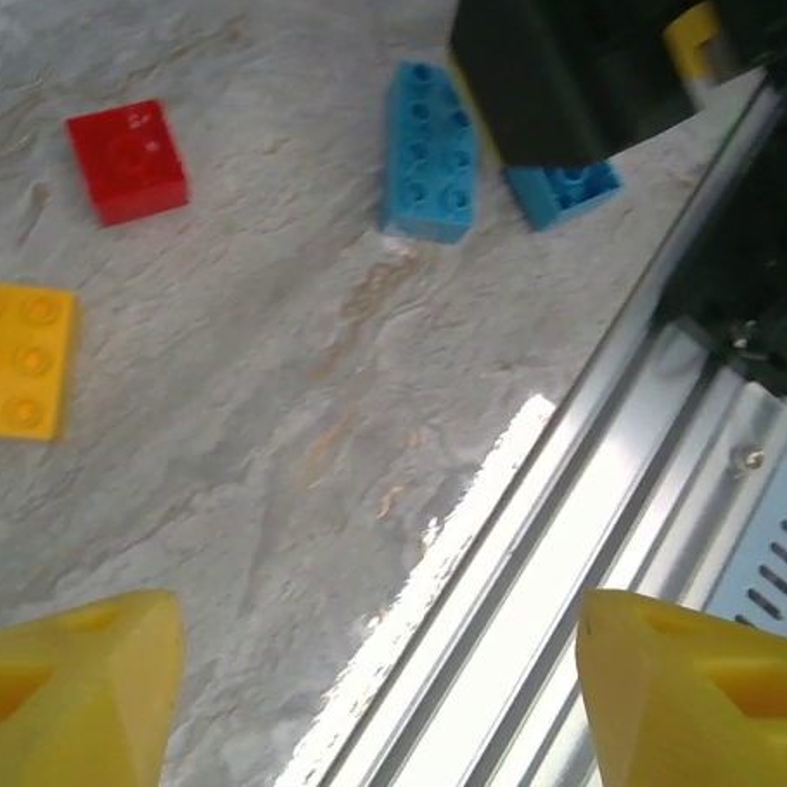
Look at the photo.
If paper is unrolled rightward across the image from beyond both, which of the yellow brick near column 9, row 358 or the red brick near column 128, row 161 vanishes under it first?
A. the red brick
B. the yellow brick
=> B. the yellow brick
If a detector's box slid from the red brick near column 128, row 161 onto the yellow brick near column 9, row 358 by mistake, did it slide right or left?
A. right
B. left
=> B. left
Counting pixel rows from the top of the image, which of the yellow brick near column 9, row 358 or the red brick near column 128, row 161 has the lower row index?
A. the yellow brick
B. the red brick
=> B. the red brick
